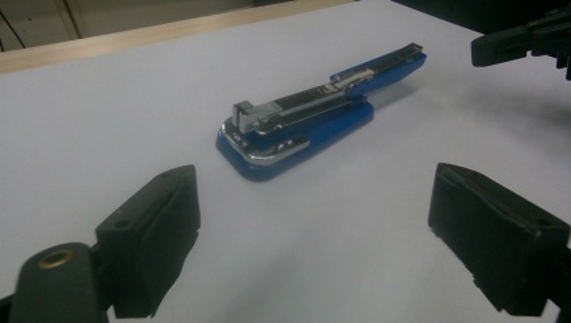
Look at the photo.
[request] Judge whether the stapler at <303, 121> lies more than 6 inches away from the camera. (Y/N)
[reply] Y.
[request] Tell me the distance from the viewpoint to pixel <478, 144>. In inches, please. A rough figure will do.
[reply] 10 inches.
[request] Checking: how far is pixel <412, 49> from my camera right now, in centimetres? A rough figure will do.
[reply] 28 centimetres.
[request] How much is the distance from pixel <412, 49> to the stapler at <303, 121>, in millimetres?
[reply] 149 millimetres.
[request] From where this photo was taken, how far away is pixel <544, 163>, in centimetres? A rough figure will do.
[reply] 24 centimetres.
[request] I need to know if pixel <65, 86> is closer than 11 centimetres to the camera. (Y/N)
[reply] N.
